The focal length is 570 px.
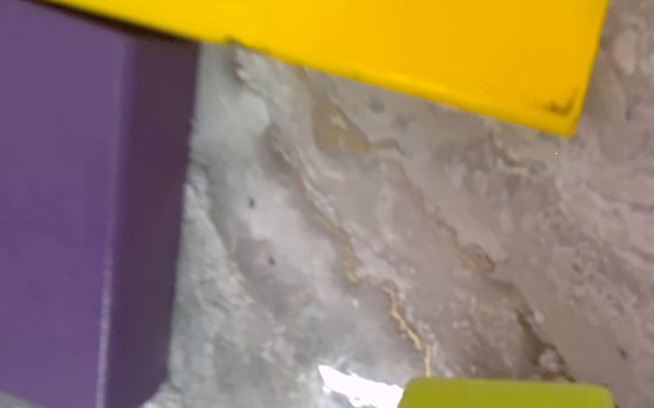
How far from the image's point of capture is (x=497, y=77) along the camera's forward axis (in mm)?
70

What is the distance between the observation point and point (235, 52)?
0.330 feet

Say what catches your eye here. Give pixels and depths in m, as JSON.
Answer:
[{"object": "purple block", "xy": [61, 201], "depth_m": 0.100}]

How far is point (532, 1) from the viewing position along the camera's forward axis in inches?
2.63

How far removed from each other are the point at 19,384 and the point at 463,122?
0.084 metres

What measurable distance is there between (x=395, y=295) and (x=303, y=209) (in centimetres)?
2.0

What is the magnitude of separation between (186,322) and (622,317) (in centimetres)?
7.8

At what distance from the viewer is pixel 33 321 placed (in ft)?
0.351

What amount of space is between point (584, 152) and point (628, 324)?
0.027 metres

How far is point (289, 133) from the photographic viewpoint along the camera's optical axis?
99 millimetres

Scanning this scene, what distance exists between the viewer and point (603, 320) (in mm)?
83

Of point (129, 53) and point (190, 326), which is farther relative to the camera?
point (190, 326)

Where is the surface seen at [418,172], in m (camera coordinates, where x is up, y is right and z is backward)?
(0.005, 0.015, -0.092)

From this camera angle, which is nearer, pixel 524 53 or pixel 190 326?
pixel 524 53

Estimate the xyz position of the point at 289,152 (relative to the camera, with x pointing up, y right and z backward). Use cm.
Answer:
(0.7, -0.5, -10.0)

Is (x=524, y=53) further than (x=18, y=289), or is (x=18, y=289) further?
(x=18, y=289)

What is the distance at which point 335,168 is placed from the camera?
97 millimetres

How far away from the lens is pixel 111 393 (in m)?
0.106
